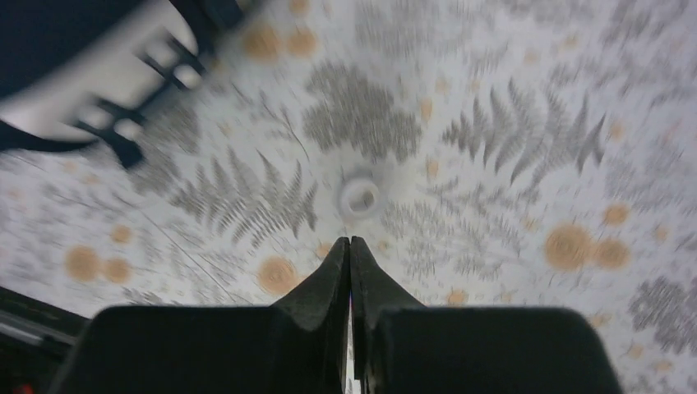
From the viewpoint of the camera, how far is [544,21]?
1.119 ft

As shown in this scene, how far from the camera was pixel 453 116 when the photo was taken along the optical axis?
35.0 cm

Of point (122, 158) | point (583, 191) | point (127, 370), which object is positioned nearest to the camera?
point (127, 370)

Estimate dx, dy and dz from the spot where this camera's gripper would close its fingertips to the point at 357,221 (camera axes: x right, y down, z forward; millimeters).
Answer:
(6, 2, 210)

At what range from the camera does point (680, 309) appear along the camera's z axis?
34.0 cm

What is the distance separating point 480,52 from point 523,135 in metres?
0.092

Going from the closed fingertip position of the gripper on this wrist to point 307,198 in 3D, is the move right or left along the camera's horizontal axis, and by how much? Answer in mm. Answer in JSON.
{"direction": "left", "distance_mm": 44}

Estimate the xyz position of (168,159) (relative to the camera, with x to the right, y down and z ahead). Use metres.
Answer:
(-0.192, -0.044, 0.371)

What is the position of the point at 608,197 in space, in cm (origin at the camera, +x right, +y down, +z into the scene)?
(24.9, -0.4, 34.2)

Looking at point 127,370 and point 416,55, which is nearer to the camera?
point 127,370

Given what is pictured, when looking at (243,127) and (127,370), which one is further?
(243,127)

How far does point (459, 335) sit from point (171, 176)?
1.296 ft

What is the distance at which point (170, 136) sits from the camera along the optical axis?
14.57 inches

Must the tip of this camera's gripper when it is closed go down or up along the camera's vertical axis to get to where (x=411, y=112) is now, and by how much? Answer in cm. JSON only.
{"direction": "up", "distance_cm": 10.6}

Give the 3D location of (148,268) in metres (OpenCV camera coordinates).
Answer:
(-0.217, 0.071, 0.376)

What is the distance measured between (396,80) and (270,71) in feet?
0.422

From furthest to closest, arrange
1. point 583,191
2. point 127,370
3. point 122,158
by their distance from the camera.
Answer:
point 122,158, point 583,191, point 127,370

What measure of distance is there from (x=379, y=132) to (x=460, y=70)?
0.100 meters

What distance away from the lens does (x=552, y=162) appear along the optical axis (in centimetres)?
34.4

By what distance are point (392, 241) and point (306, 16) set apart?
24.4 cm

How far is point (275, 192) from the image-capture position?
364 mm

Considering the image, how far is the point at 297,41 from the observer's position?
35.8 centimetres

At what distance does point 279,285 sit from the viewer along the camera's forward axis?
36.7 cm

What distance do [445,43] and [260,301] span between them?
32.1 cm

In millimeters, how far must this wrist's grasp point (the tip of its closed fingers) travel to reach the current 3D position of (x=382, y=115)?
232

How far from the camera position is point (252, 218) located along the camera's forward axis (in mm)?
367
